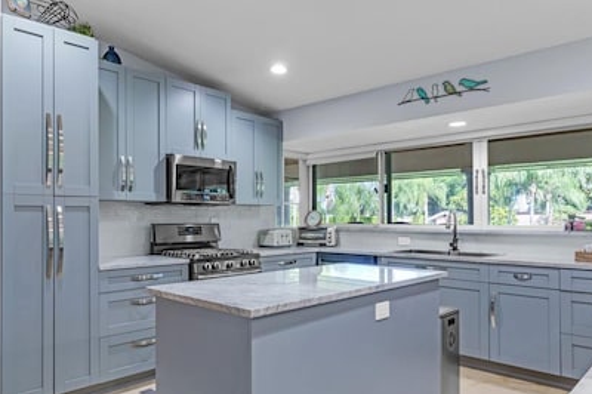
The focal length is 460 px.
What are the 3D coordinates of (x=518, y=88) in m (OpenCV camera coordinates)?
(1.65, -0.82, 3.79)

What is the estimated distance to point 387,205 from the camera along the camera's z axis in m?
5.28

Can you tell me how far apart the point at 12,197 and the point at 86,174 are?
51cm

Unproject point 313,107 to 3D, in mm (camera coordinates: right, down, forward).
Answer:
(157, -949, 5026)

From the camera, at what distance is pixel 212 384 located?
1.78 metres

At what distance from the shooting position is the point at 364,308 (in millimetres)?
2205

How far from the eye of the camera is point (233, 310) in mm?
1671

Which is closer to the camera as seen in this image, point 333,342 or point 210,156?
point 333,342

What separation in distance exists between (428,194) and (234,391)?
3.73m

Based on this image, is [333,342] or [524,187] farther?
[524,187]

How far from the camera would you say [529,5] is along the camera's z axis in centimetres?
316

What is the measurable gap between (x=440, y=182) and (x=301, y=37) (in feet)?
7.11

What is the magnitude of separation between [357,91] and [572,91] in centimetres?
174

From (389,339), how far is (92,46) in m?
2.59

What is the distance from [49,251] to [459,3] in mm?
3027

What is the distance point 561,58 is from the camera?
362 cm

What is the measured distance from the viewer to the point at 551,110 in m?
4.00

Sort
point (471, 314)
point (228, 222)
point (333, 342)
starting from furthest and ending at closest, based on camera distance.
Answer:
point (228, 222)
point (471, 314)
point (333, 342)

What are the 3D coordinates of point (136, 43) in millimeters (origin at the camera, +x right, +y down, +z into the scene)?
(-1351, -1296, 3800)

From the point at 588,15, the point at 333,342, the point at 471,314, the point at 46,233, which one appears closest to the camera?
the point at 333,342

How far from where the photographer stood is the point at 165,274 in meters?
3.40

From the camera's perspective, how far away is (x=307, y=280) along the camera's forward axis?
2.31 m

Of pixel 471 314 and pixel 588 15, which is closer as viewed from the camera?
pixel 588 15
